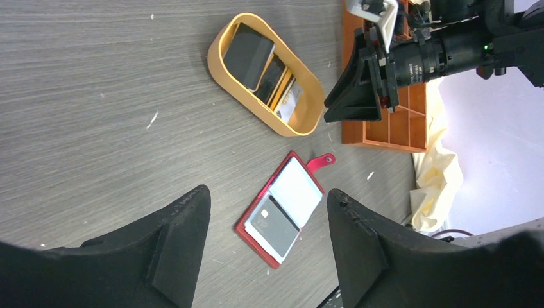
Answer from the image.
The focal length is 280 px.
Which one is closer to the lens, the spot at pixel (135, 147) or the wallet @ (281, 205), in this image? The spot at pixel (135, 147).
Determine the distance from the spot at pixel (135, 147) to the wallet @ (281, 205). About 22.1cm.
Report the depth value at the spot at pixel (140, 60). About 31.5cm.
distance from the spot at pixel (140, 60) to the spot at pixel (217, 184)? About 17.6cm.
